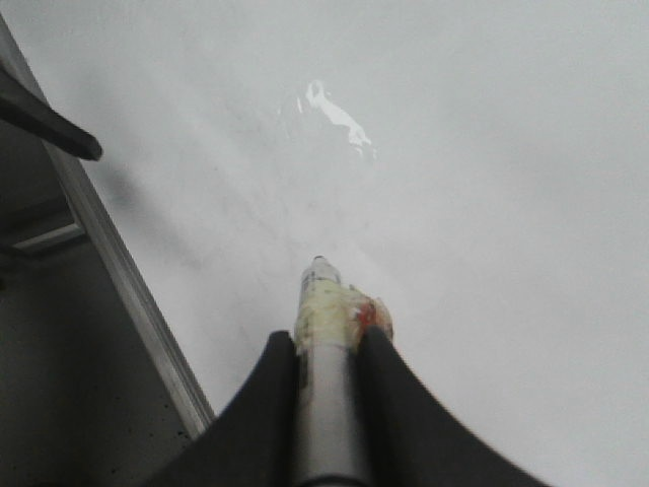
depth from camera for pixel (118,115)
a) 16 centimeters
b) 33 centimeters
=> b
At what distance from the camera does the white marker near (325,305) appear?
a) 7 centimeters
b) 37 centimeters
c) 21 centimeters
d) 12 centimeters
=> d
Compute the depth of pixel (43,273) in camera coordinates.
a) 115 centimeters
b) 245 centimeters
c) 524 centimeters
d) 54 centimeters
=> a
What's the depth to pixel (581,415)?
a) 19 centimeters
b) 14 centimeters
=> a
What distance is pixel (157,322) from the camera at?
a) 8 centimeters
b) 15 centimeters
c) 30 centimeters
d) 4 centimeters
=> c
